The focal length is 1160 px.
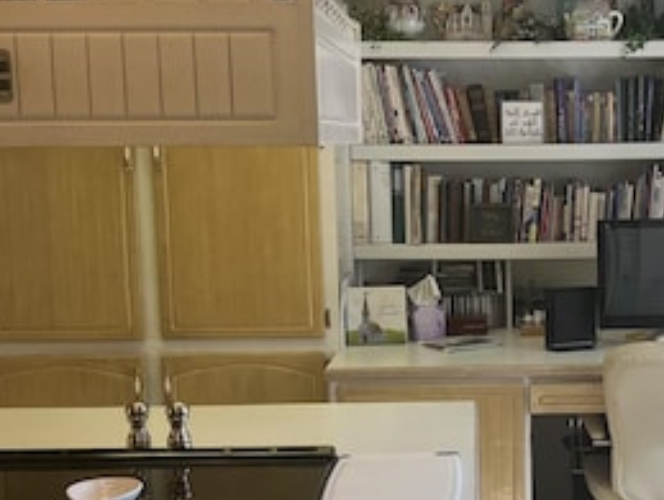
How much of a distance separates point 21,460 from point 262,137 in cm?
97

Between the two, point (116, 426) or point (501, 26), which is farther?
point (501, 26)

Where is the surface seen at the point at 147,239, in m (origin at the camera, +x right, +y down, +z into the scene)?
(-0.56, -0.03, 3.77)

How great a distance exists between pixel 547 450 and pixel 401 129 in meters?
1.34

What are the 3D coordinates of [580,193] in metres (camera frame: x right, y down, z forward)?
(0.88, -0.20, 4.05)

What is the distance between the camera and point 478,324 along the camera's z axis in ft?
13.3

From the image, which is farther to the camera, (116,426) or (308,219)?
(308,219)

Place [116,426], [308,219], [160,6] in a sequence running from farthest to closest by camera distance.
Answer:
[308,219]
[116,426]
[160,6]

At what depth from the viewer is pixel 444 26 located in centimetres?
408

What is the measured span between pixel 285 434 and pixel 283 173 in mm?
1181

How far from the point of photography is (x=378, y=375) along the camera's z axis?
360 cm

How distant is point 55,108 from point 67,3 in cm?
18

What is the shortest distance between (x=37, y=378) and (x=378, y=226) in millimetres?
1225

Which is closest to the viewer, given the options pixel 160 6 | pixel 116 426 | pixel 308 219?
pixel 160 6

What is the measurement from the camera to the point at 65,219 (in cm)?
379

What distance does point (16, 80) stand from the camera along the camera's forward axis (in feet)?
6.86

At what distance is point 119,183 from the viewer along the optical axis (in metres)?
3.74

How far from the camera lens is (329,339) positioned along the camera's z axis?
12.4 feet

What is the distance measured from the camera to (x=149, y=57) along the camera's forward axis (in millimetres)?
2062

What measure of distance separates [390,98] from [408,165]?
246 millimetres

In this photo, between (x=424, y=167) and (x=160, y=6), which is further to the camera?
(x=424, y=167)

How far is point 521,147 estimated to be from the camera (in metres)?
4.01

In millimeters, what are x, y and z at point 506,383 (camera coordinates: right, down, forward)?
(544, 417, 3588)
